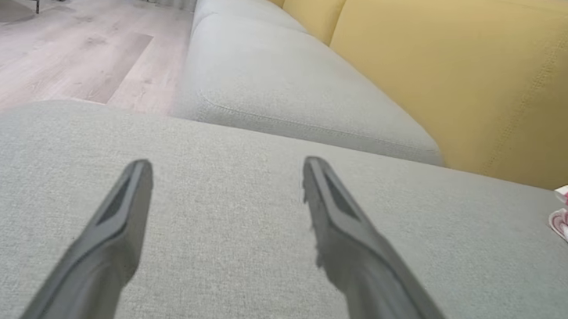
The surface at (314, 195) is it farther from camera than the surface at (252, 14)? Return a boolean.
false
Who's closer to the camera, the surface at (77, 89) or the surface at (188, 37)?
the surface at (77, 89)
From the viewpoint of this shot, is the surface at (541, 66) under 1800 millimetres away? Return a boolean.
true
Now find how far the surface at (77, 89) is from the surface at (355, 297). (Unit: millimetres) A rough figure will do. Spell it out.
one thousand five hundred twenty-six millimetres
